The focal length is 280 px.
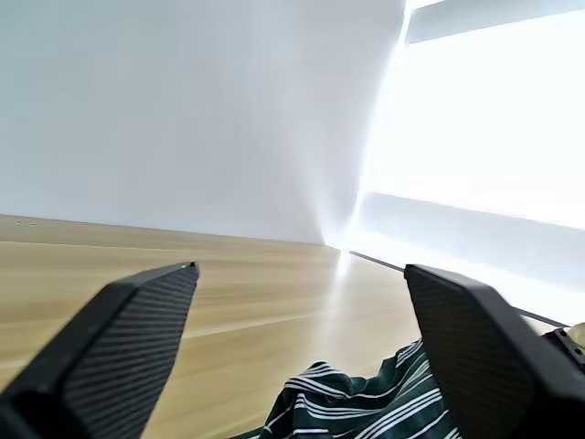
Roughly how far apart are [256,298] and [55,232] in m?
0.402

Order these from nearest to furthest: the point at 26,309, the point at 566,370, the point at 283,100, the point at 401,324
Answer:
the point at 566,370
the point at 26,309
the point at 401,324
the point at 283,100

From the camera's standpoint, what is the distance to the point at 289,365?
0.294m

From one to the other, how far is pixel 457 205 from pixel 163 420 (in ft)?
2.971

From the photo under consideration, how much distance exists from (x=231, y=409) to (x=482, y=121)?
96.9 centimetres

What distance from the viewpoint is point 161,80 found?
23.31 inches

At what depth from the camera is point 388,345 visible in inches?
15.26

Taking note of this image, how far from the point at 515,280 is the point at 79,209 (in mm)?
1079

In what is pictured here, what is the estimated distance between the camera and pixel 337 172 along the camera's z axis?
94.7 cm

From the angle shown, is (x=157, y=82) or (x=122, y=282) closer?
(x=122, y=282)

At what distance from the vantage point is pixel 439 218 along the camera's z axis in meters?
0.879

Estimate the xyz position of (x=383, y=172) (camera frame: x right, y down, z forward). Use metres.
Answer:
(0.312, -0.237, 0.996)

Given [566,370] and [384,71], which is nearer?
[566,370]

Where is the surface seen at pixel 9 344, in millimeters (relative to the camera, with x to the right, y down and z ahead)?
(-245, 90, 230)

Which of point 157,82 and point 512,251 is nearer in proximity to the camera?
point 157,82

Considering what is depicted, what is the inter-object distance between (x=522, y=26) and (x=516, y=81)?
0.159m

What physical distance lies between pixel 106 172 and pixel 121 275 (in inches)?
11.74

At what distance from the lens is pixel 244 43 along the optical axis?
2.167ft

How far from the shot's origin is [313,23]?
2.446 feet

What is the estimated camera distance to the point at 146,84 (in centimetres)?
58.0

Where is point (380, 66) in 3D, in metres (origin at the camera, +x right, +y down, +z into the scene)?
(0.280, -0.574, 0.926)

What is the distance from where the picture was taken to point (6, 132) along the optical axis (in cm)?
48.0

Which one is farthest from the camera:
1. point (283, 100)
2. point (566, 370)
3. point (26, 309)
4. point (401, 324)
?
point (283, 100)
